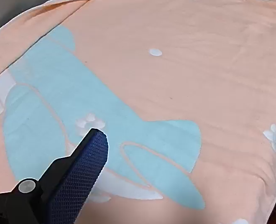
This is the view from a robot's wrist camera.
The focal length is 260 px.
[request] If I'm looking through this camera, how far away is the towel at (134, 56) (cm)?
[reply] 41.3 cm.
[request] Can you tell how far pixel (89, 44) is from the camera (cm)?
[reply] 44.6 cm.
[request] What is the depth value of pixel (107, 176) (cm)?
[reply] 27.9 cm.
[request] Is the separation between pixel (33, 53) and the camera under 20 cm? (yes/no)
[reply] No.
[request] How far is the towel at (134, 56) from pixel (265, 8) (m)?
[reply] 0.324 m.
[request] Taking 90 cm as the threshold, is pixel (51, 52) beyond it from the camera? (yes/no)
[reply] No.
